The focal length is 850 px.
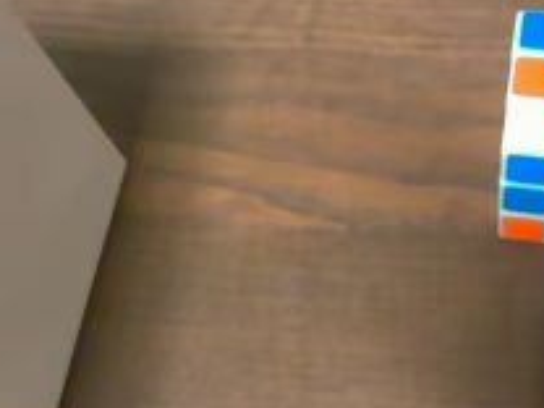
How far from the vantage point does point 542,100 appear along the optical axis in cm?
24.1

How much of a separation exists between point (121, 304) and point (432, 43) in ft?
0.50

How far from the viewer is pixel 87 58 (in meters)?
0.37

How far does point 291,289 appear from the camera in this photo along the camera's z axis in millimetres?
296

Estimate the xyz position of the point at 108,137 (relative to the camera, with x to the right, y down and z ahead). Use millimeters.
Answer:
(-60, -26, 346)

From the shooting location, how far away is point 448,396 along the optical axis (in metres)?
0.26

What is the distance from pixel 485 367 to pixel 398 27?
0.14 m

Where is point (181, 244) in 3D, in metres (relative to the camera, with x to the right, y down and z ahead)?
(-0.030, 0.014, 0.315)

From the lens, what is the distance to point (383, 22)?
0.34 meters

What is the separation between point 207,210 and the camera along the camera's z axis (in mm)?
320

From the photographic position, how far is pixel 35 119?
27.5 cm

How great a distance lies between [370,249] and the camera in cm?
29.6

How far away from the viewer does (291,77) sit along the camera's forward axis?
339 millimetres

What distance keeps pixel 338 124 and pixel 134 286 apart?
9.3 centimetres

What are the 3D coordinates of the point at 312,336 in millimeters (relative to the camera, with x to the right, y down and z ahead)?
(15, 44, 286)
